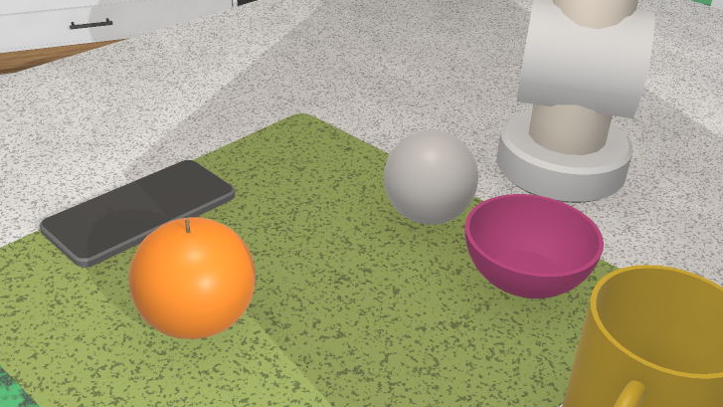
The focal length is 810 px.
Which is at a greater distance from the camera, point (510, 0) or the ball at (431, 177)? Point (510, 0)
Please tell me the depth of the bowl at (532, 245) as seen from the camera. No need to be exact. Roughly 617mm
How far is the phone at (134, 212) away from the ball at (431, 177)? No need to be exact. Roughly 232mm
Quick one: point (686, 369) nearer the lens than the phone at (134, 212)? Yep
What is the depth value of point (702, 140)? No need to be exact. Roughly 778mm
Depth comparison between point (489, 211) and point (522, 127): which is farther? Point (522, 127)
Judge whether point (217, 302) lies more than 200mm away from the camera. Yep
